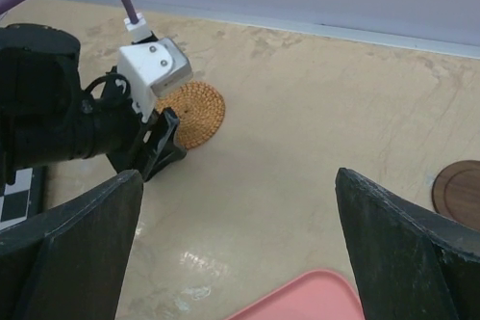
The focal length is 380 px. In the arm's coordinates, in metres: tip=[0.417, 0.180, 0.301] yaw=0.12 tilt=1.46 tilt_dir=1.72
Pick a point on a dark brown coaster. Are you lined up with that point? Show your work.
Dark brown coaster: at (475, 193)
Spot straight below the gripper: (296, 300)
Error right in the picture ≈ 0.195 m
Error up in the picture ≈ 0.096 m
Picture right, in the arm's axes = (cos(yaw), sin(yaw)) = (cos(0.12), sin(0.12)) = (0.993, 0.120)
Picture up, in the arm's axes = (-sin(yaw), cos(yaw)) = (-0.120, 0.993)
Move = error right · picture right + error up · picture up = 0.195 · (0.993, 0.120) + 0.096 · (-0.120, 0.993) = (0.182, 0.119) m
New position = tip + move = (0.417, 0.180) + (0.182, 0.119) = (0.599, 0.299) m
Distance to move = √(0.182² + 0.119²) = 0.217 m
Lined up (within 0.02 m)? 0.217 ≥ 0.02, so no
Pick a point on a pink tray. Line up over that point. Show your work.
Pink tray: at (311, 318)
Spot straight below the gripper: (296, 300)
Error right in the picture ≈ 0.014 m
Error up in the picture ≈ -0.017 m
Picture right, in the arm's axes = (cos(yaw), sin(yaw)) = (cos(0.12), sin(0.12)) = (0.993, 0.120)
Picture up, in the arm's axes = (-sin(yaw), cos(yaw)) = (-0.120, 0.993)
Move = error right · picture right + error up · picture up = 0.014 · (0.993, 0.120) + (-0.017) · (-0.120, 0.993) = (0.016, -0.015) m
New position = tip + move = (0.417, 0.180) + (0.016, -0.015) = (0.433, 0.165) m
Distance to move = √(0.016² + (-0.015)²) = 0.022 m
Already lined up (within 0.02 m)? 0.022 ≥ 0.02, so no
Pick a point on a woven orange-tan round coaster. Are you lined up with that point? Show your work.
Woven orange-tan round coaster: at (197, 102)
Spot straight below the gripper: (296, 300)
Error right in the picture ≈ -0.113 m
Error up in the picture ≈ 0.252 m
Picture right, in the arm's axes = (cos(yaw), sin(yaw)) = (cos(0.12), sin(0.12)) = (0.993, 0.120)
Picture up, in the arm's axes = (-sin(yaw), cos(yaw)) = (-0.120, 0.993)
Move = error right · picture right + error up · picture up = -0.113 · (0.993, 0.120) + 0.252 · (-0.120, 0.993) = (-0.142, 0.237) m
New position = tip + move = (0.417, 0.180) + (-0.142, 0.237) = (0.275, 0.417) m
Distance to move = √((-0.142)² + 0.237²) = 0.276 m
Lined up (within 0.02 m)? 0.276 ≥ 0.02, so no
